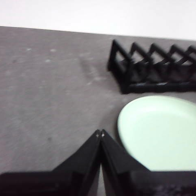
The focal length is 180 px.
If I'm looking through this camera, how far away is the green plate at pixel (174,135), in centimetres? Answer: around 30.8 centimetres
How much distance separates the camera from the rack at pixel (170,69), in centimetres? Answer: around 47.6 centimetres
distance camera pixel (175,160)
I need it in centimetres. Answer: around 26.4 centimetres
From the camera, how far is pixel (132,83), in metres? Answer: around 0.396 metres
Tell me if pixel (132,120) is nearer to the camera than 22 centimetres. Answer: no
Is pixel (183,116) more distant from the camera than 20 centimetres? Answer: yes
